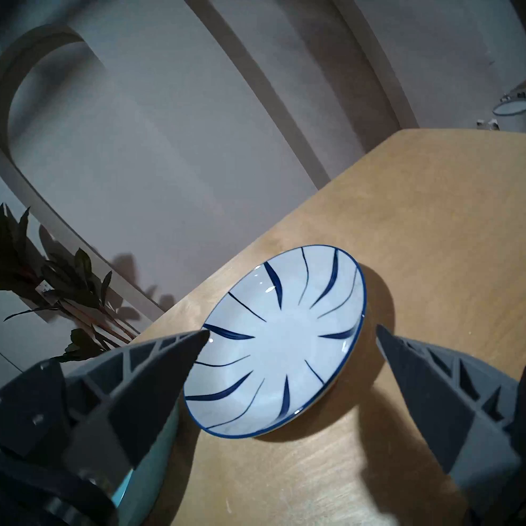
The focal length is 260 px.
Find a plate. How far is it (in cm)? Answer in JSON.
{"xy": [277, 344], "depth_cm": 25.7}
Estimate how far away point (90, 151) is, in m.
1.265
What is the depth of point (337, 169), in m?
1.705
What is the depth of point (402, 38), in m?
1.298
